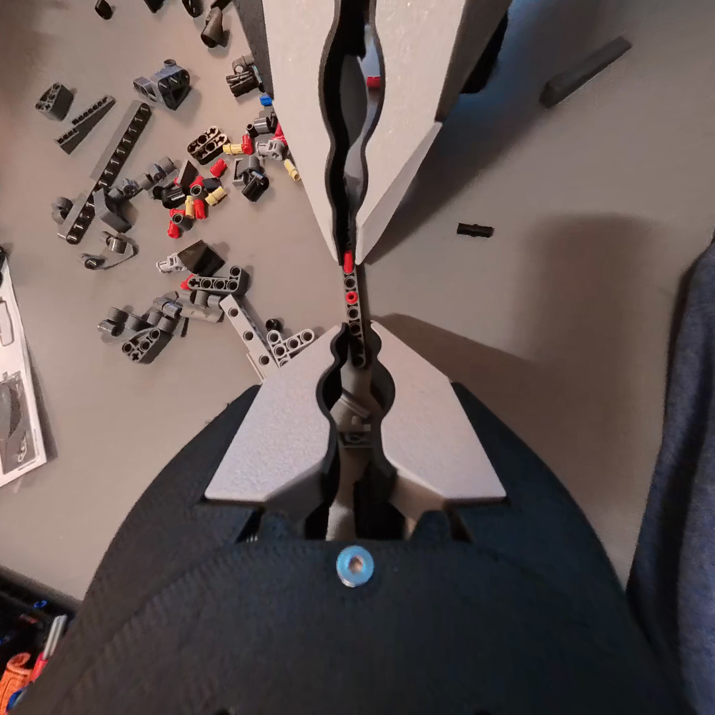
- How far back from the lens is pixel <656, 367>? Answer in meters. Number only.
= 0.129
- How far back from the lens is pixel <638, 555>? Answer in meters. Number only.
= 0.123
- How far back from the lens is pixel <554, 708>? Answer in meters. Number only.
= 0.036
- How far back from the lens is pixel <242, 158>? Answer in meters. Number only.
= 0.175
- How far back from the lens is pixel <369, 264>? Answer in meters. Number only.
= 0.158
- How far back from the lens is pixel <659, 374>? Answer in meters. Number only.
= 0.128
